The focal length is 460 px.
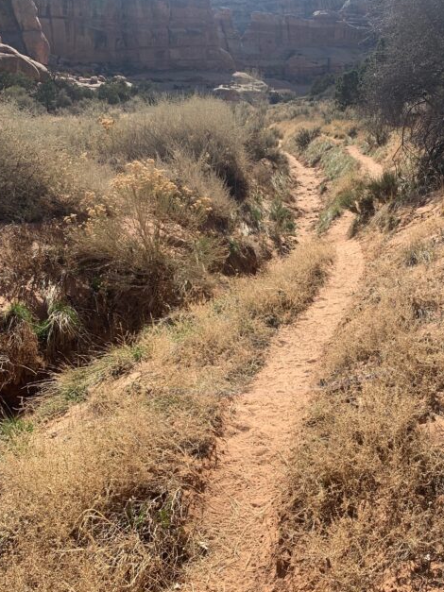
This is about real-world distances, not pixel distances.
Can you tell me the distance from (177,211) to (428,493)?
635 cm

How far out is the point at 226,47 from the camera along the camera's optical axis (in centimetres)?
6254

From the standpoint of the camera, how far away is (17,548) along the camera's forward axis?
110 inches

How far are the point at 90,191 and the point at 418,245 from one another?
5132 mm

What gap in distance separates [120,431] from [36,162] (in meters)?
5.63

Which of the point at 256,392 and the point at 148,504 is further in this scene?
the point at 256,392

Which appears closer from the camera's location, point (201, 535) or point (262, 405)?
point (201, 535)

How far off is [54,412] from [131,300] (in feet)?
7.62

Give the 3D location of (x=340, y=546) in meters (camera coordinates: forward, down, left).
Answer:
(2.52, 1.39, -0.67)

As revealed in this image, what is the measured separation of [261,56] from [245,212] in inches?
2451

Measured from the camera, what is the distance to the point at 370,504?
8.73ft

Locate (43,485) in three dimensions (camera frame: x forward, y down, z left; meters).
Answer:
(3.09, 1.20, 1.11)

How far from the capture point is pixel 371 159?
14060mm

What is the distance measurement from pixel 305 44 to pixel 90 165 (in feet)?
215

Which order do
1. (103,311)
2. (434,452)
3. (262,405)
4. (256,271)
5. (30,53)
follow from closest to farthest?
(434,452)
(262,405)
(103,311)
(256,271)
(30,53)

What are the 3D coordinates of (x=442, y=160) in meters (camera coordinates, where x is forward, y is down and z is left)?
(8.71, -2.67, -4.37)

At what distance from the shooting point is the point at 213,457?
3722 millimetres

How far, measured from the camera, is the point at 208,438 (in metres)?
3.79

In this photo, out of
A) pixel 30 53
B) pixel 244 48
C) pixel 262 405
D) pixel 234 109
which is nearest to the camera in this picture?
pixel 262 405

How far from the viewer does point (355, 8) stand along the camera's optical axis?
2633 inches

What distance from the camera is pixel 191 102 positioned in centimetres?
1342

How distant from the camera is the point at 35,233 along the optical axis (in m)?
7.02

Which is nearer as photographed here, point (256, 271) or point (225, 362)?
point (225, 362)
